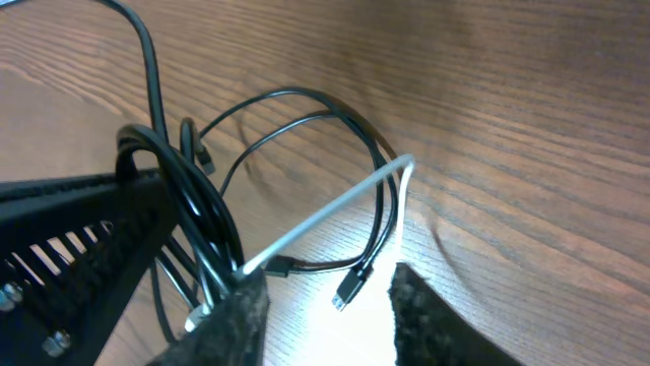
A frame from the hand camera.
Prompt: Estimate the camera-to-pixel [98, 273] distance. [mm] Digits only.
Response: 107

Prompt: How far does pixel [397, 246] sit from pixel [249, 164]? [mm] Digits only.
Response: 150

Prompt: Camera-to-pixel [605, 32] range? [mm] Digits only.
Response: 194

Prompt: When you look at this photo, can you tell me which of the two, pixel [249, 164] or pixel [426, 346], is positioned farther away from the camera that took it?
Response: pixel [249, 164]

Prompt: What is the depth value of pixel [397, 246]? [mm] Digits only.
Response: 251

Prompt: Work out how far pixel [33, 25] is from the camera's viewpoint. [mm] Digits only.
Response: 431

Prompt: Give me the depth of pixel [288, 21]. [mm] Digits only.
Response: 279

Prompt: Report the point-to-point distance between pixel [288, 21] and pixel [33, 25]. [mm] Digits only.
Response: 391

